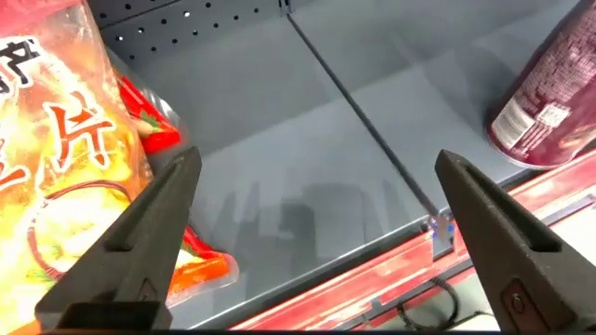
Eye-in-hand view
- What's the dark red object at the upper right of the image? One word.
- Can
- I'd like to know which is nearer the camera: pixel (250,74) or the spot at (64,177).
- the spot at (64,177)
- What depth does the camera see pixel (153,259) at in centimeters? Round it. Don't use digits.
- eight centimetres
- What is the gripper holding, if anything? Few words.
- Nothing, it's empty
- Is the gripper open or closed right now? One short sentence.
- The gripper is open.
